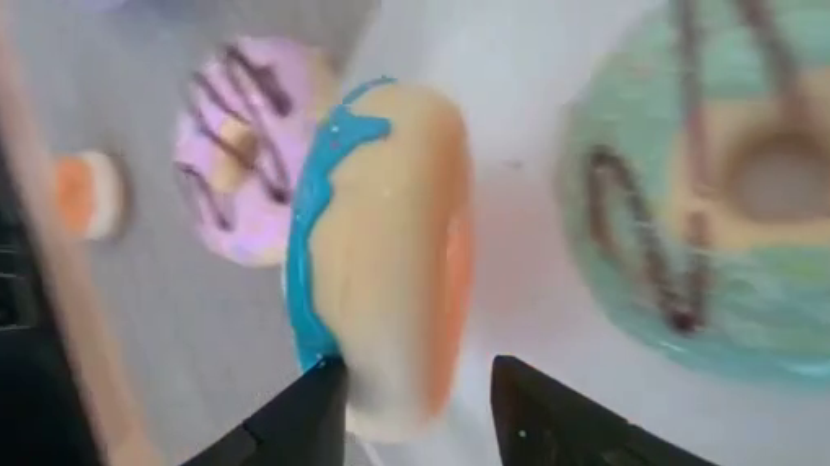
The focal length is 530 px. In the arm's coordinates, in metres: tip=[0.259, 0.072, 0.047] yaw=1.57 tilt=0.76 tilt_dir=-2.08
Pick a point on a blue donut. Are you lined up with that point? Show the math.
Blue donut: pixel (380, 245)
Going straight down, the gripper lands at: (431, 382)
Offset right in the picture ≈ -0.001 m
Offset up in the picture ≈ 0.028 m
Picture right, in the arm's axes = (cos(yaw), sin(yaw)) = (cos(1.57), sin(1.57)) = (0.001, 1.000)
Picture up, in the arm's axes = (-sin(yaw), cos(yaw)) = (-1.000, 0.001)
Move = offset right × picture right + offset up × picture up = -0.001 × (0.001, 1.000) + 0.028 × (-1.000, 0.001) = (-0.028, -0.001) m
Goal = tip + move = (0.259, 0.072) + (-0.028, -0.001) = (0.231, 0.071) m
Length of the move = √((-0.028)² + (-0.001)²) = 0.028 m
Lined up (within 0.02 m)? 0.028 ≥ 0.02, so no
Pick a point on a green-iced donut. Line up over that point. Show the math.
Green-iced donut: pixel (749, 194)
Going straight down, the gripper lands at: (431, 382)
Offset right in the picture ≈ 0.052 m
Offset up in the picture ≈ 0.037 m
Picture right, in the arm's axes = (cos(yaw), sin(yaw)) = (cos(1.57), sin(1.57)) = (0.001, 1.000)
Picture up, in the arm's axes = (-sin(yaw), cos(yaw)) = (-1.000, 0.001)
Move = offset right × picture right + offset up × picture up = 0.052 × (0.001, 1.000) + 0.037 × (-1.000, 0.001) = (-0.037, 0.052) m
Goal = tip + move = (0.259, 0.072) + (-0.037, 0.052) = (0.222, 0.124) m
Length of the move = √((-0.037)² + 0.052²) = 0.064 m
Lined up already (within 0.02 m)? 0.064 ≥ 0.02, so no
